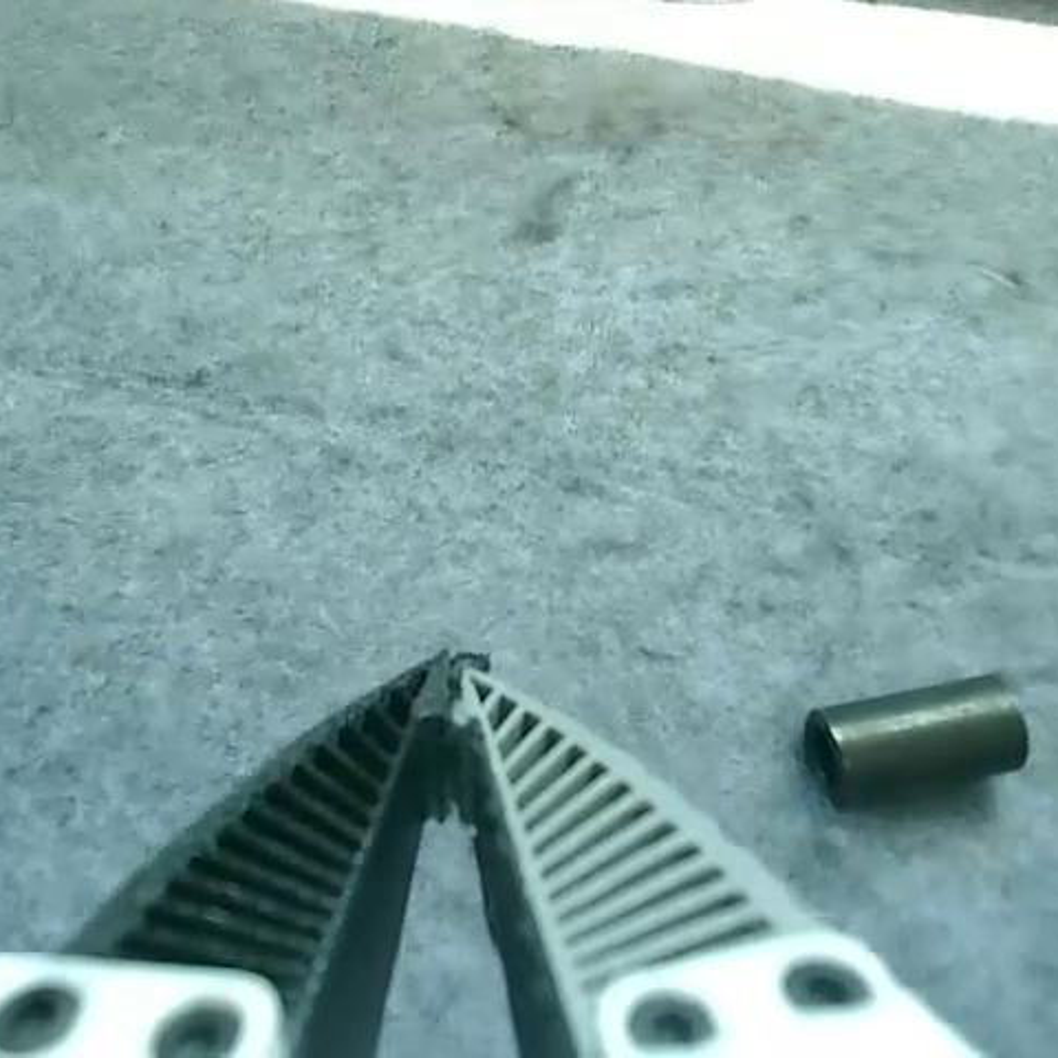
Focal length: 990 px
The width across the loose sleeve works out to 1.6 cm.
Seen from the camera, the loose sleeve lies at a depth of 17.3 cm.
